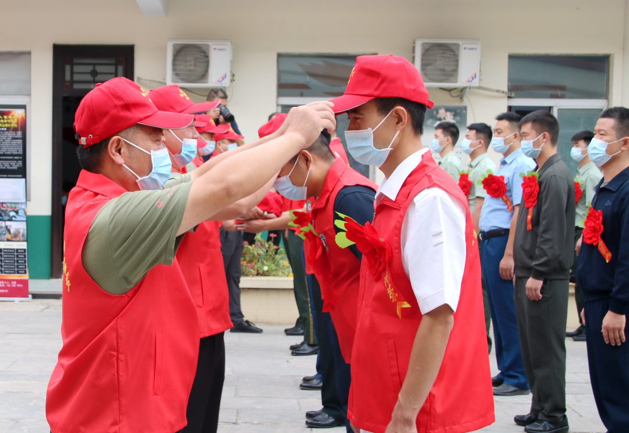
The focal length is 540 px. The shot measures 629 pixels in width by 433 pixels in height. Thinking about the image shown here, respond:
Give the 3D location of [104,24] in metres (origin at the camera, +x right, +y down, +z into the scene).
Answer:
(-3.43, -3.14, 8.91)

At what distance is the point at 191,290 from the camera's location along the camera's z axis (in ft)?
9.48

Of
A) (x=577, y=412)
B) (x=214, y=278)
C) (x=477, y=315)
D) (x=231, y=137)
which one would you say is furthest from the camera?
(x=231, y=137)

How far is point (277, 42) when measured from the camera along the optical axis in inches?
356

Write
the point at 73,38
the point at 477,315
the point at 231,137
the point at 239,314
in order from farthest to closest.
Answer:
the point at 73,38 > the point at 239,314 > the point at 231,137 > the point at 477,315

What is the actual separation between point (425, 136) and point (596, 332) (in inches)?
241

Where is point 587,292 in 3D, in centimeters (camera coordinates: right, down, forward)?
(179, 50, 357)

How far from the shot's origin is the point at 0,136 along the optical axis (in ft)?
28.8

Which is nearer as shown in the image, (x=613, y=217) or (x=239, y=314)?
(x=613, y=217)

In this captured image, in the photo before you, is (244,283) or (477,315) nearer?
(477,315)

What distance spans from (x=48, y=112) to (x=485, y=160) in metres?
6.89

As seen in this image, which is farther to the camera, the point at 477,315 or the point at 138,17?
the point at 138,17

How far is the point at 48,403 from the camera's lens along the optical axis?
180 cm

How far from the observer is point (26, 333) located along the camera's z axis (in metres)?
6.26

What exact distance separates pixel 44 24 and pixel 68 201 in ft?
27.7

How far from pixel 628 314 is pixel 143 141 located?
2.91 m

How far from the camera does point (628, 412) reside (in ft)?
10.8

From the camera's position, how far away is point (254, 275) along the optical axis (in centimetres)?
744

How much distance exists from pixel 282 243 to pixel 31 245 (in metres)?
4.11

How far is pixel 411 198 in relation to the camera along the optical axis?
5.55 ft

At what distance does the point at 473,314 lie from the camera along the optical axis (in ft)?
5.73

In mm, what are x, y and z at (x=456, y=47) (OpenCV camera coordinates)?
(2304, -2744, 8844)

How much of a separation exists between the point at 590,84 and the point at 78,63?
862 cm
